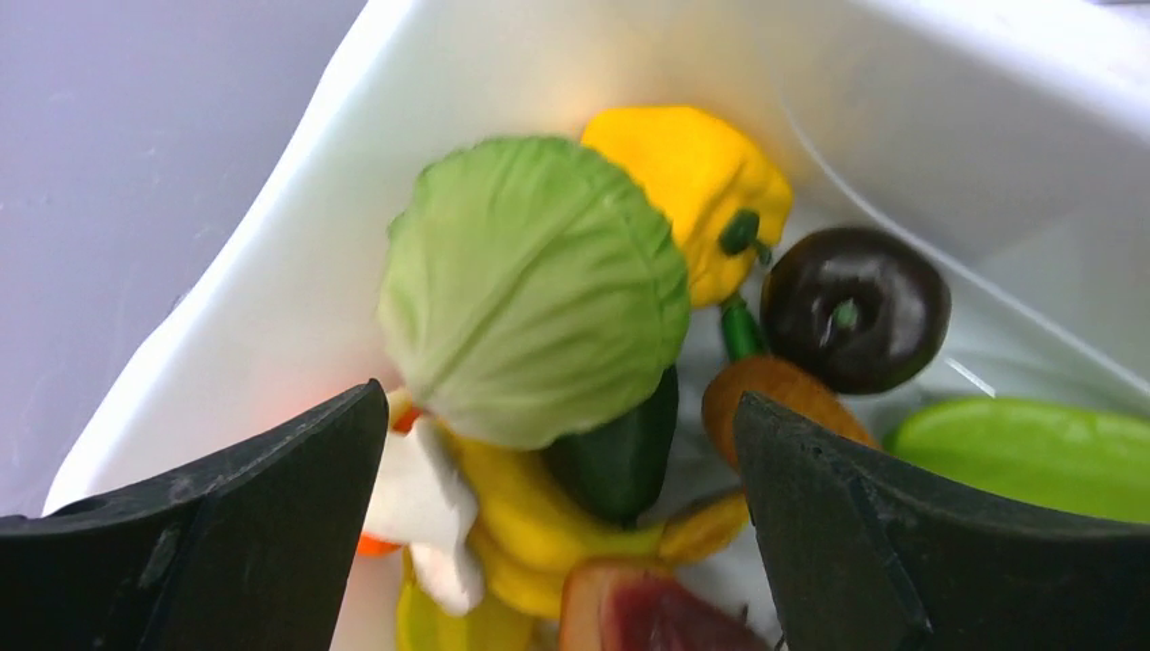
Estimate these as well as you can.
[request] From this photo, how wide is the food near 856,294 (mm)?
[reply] 58 mm.
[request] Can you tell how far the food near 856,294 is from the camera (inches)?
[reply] 7.5 in.
